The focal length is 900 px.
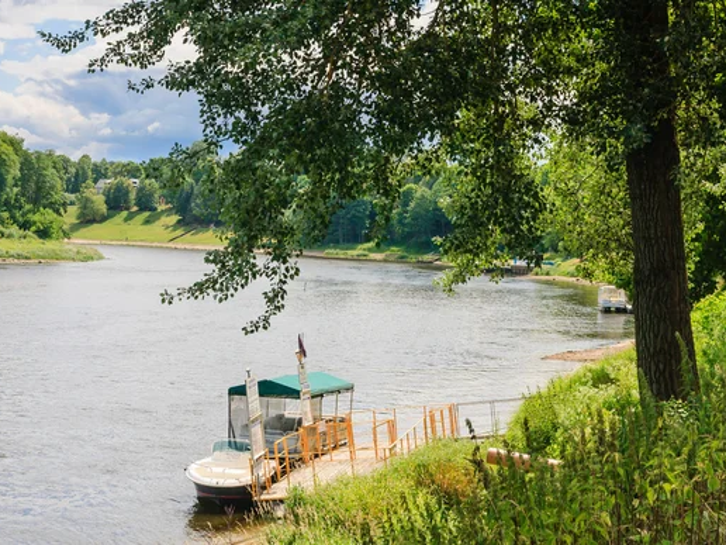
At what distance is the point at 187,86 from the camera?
391 inches

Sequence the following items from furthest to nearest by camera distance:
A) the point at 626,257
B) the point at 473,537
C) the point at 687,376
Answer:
the point at 626,257 > the point at 687,376 > the point at 473,537

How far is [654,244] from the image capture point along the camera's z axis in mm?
10417

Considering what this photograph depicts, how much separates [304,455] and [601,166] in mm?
11871

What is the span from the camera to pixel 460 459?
16296 millimetres

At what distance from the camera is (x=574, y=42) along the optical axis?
40.4 ft

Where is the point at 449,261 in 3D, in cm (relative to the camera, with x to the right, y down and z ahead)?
(129, -17, 1340)

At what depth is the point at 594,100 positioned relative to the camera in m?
10.6

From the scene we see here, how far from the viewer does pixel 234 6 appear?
9.84m

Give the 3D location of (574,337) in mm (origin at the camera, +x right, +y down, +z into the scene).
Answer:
(12799, 3912, 54477)

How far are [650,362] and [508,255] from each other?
2.64 metres

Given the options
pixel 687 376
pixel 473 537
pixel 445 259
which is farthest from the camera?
pixel 445 259

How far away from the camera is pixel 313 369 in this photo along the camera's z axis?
4351cm

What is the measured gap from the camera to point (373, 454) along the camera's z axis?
24941 millimetres

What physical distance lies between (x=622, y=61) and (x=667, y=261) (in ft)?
7.73

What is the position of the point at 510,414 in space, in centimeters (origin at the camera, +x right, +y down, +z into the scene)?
(494, 478, 3027)

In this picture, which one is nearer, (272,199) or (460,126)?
(272,199)

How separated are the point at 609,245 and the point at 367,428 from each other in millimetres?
11265

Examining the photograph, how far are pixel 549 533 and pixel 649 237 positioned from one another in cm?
583

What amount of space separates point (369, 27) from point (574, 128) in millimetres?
2842

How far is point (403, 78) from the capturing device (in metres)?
9.78

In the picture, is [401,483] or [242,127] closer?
[242,127]

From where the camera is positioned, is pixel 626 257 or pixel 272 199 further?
pixel 626 257
